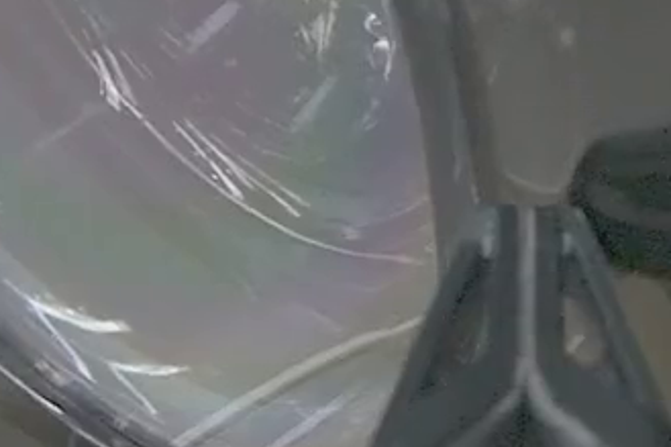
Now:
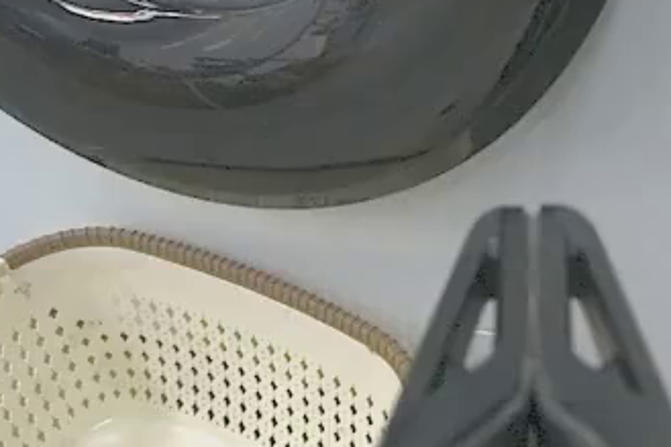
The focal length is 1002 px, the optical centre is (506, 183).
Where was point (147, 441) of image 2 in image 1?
out of view
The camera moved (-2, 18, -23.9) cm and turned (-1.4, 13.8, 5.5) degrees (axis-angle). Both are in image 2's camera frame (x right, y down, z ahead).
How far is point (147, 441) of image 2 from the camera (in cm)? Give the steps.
Match in image 1: out of view, so can't triangulate
Depth by eye ≈ 69.2 cm
